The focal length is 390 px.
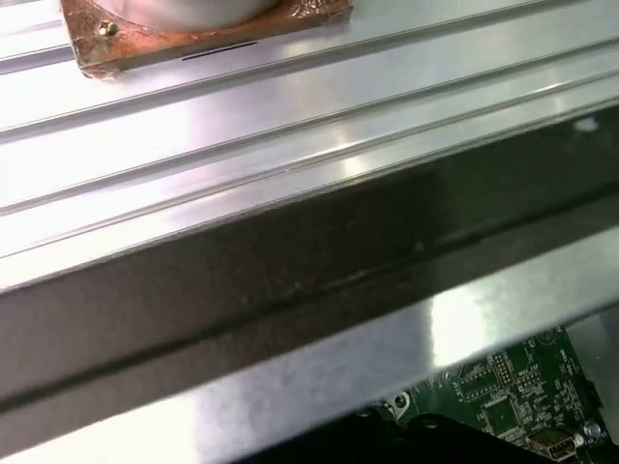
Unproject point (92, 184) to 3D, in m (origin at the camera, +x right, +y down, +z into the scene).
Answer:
(-0.113, -0.027, 0.200)

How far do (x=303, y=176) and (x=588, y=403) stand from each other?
188mm

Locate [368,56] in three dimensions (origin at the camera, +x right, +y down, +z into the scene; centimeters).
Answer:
(3.7, -10.9, 23.2)

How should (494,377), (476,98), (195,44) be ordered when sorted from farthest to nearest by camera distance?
(476,98) > (195,44) > (494,377)

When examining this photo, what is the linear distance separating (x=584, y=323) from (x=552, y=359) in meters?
0.041

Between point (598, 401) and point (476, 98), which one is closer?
point (598, 401)

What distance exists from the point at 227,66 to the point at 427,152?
0.418 ft

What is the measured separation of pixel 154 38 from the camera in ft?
0.676

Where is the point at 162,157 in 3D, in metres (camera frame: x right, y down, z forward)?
(-0.078, -0.043, 0.207)

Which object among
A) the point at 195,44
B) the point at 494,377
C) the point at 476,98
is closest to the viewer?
the point at 494,377

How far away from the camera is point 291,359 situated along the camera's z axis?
0.034m

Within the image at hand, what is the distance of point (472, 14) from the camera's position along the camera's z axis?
9.64 inches

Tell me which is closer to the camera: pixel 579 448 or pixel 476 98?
pixel 579 448

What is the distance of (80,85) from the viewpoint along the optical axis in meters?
0.205

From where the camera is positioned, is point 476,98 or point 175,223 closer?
point 175,223

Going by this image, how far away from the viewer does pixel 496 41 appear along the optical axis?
0.809 feet

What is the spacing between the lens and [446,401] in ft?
0.596

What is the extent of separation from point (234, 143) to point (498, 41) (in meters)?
0.184

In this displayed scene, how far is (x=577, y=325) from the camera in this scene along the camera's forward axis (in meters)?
0.214

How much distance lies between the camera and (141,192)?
0.672 ft

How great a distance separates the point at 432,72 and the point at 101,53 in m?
0.191

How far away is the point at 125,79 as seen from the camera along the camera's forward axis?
20.9 centimetres

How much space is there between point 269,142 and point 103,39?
0.335ft
